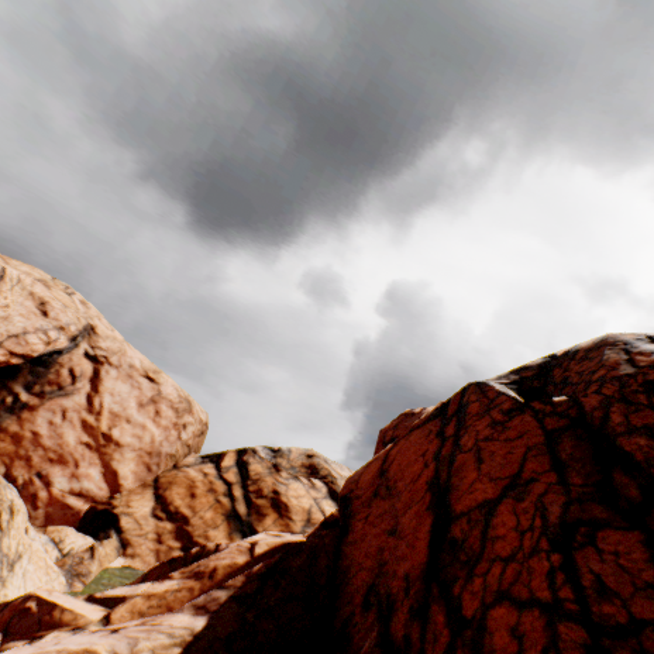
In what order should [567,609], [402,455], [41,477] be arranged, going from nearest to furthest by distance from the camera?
[567,609], [402,455], [41,477]

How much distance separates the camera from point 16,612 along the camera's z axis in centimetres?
1519

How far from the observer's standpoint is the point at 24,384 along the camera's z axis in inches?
1338

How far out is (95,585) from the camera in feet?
86.8

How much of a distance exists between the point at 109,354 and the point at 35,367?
19.1ft

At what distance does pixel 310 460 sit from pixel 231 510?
12.7 m

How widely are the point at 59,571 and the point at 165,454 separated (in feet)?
48.2

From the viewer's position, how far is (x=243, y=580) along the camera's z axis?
13313 millimetres

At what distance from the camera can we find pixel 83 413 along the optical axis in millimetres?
36070

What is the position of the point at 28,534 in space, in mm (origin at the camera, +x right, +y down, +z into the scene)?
(-17388, 12044, 26046)

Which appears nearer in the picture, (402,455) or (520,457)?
(520,457)

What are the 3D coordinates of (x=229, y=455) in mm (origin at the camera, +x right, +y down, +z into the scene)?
(-9183, 11846, 42062)

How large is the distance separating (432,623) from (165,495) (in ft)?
105

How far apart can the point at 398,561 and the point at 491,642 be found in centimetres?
375

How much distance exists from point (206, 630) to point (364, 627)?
3837 millimetres

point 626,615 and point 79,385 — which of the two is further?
point 79,385

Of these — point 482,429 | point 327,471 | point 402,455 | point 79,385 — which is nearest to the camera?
point 482,429

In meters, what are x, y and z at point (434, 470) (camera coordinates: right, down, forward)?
(2.94, 3.93, 12.98)

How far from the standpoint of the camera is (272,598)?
12564 mm

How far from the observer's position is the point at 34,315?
111ft

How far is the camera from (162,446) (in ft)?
132

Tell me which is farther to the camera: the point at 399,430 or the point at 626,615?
the point at 399,430

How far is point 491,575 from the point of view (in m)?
9.22
